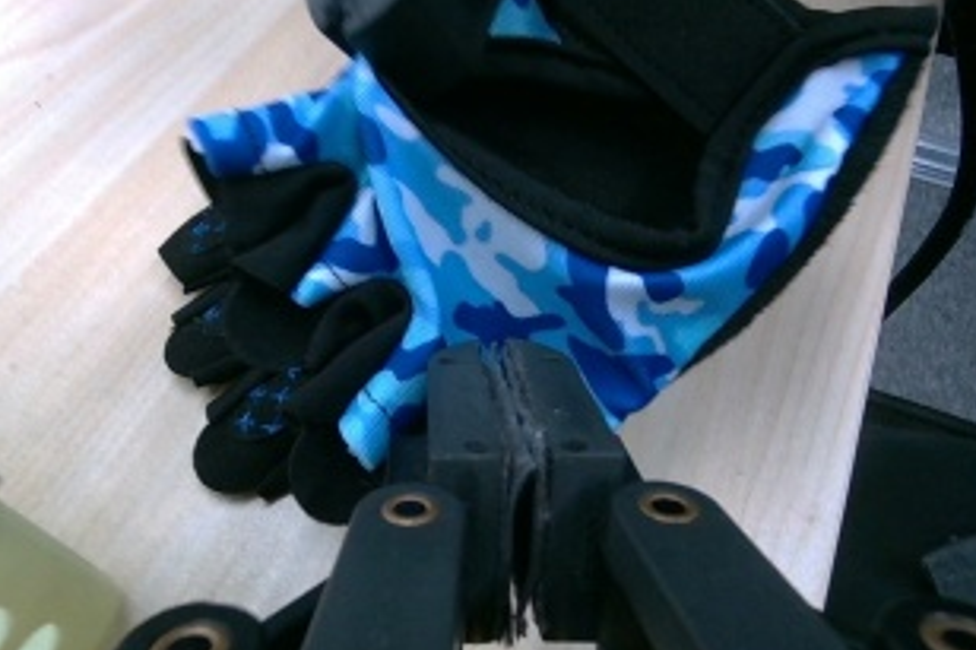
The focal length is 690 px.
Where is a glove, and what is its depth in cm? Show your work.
Location: (587, 220)
Endpoints: (306, 310), (914, 72)
Size in the image = sqrt((914 - 306)^2 + (310 - 72)^2) = 653 px
Real size: about 10.0 cm
Distance from the camera = focal length * real size / size in the image = 690 * 10.0 / 653 = 10.6 cm
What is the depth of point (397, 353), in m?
0.114
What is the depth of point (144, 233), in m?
0.171
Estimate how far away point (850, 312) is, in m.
0.162
